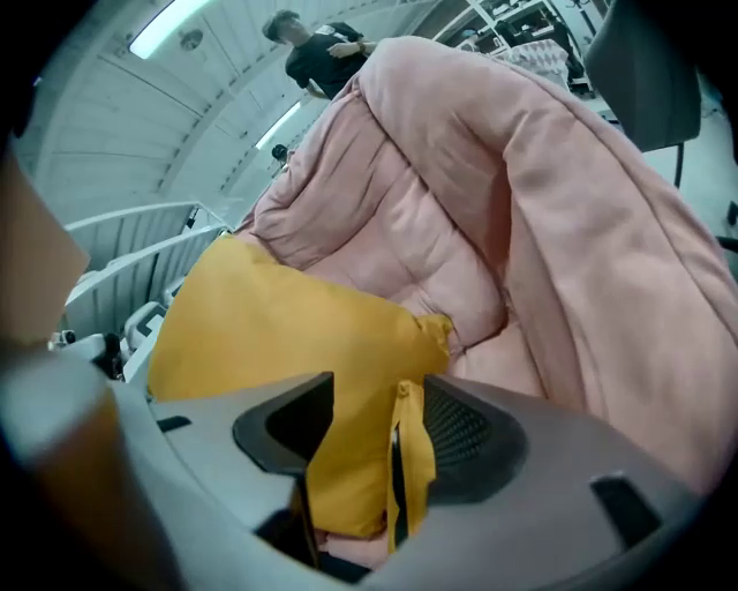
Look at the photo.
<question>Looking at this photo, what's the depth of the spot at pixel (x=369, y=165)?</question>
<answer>25 cm.</answer>
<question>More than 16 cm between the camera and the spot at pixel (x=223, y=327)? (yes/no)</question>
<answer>Yes.</answer>
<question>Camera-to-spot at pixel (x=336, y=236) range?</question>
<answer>33 cm.</answer>
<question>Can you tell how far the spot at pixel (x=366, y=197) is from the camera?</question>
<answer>28 cm.</answer>
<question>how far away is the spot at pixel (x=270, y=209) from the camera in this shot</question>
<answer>32 cm.</answer>
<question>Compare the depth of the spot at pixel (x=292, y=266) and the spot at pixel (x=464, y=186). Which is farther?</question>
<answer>The spot at pixel (x=292, y=266).</answer>
